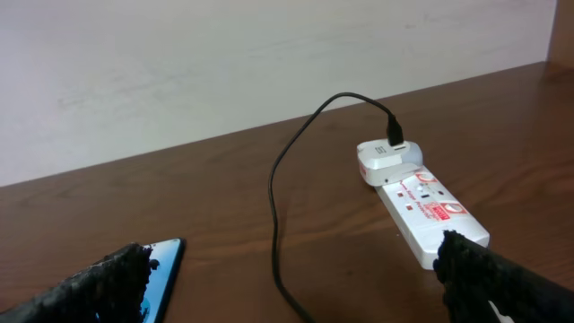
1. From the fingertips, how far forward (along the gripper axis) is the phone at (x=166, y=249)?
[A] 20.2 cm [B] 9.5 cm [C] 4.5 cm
[A]
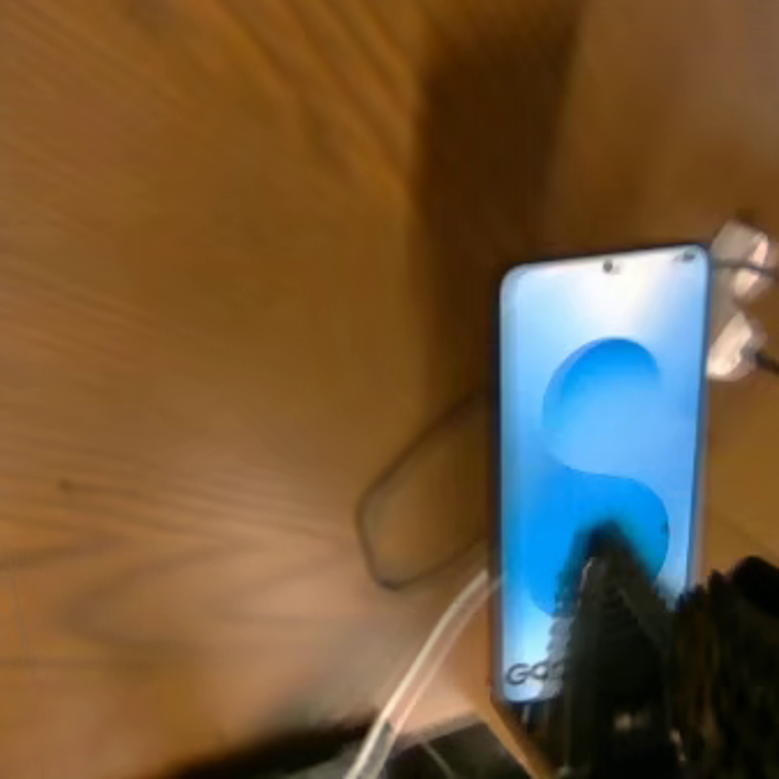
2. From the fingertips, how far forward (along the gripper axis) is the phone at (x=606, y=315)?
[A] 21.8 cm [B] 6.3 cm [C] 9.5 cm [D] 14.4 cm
[D]
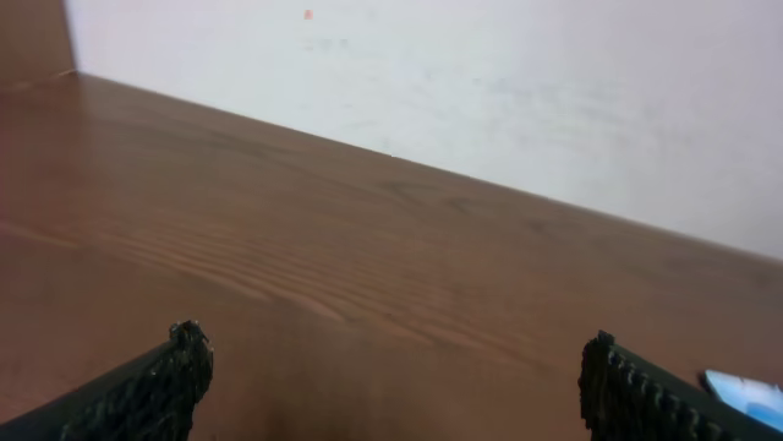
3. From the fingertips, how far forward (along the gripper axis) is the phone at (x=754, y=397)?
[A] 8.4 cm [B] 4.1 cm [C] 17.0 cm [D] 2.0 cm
[C]
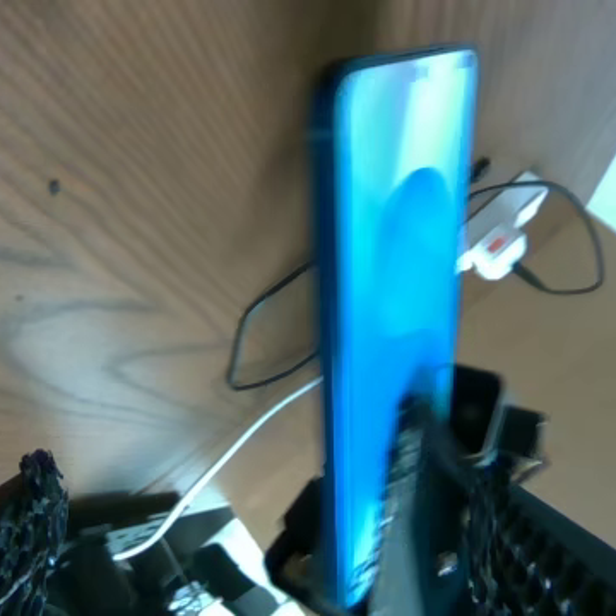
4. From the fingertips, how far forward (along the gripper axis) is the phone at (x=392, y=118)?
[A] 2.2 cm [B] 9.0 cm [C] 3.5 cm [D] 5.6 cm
[D]
